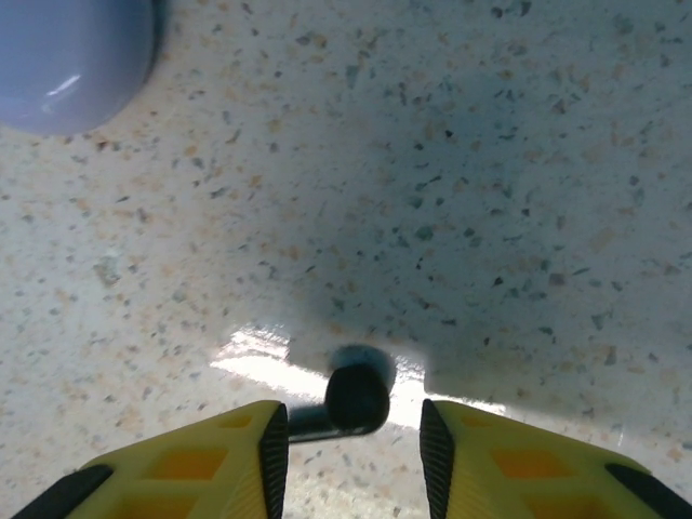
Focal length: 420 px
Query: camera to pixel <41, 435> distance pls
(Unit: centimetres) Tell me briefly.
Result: About 13.5 centimetres from the camera.
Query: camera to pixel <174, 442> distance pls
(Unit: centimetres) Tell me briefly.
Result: About 7.0 centimetres from the camera.
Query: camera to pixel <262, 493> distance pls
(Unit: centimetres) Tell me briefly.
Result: About 7.2 centimetres from the camera.
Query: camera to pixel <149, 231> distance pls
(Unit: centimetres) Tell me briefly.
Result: About 10.6 centimetres from the camera.
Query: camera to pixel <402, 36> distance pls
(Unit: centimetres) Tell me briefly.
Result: About 8.2 centimetres from the camera.
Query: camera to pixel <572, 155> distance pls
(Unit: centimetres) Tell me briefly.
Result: About 8.1 centimetres from the camera.
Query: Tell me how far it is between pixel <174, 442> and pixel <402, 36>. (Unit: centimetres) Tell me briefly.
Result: Close to 8.5 centimetres.
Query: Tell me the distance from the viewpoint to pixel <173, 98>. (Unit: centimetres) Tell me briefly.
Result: About 9.5 centimetres from the camera.
